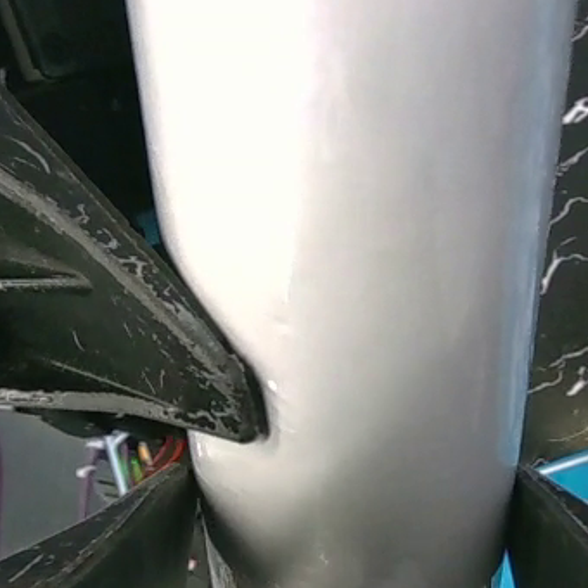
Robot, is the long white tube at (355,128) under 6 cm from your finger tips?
no
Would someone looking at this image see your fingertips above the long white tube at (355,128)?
no
